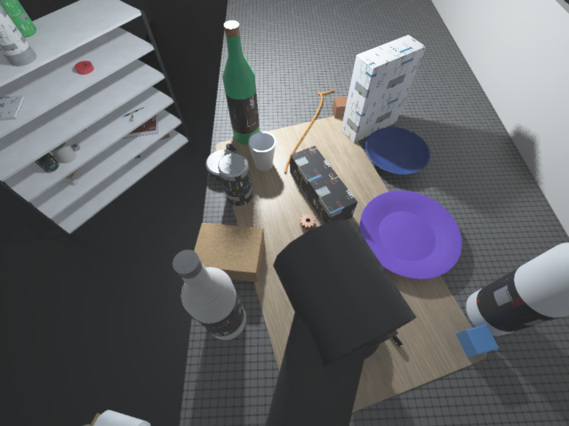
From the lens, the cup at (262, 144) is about 795 millimetres away.
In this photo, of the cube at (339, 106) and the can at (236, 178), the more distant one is the cube.
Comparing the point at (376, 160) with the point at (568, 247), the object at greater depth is the point at (376, 160).
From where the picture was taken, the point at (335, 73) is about 1029 millimetres away.
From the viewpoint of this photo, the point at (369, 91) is 723 millimetres away.
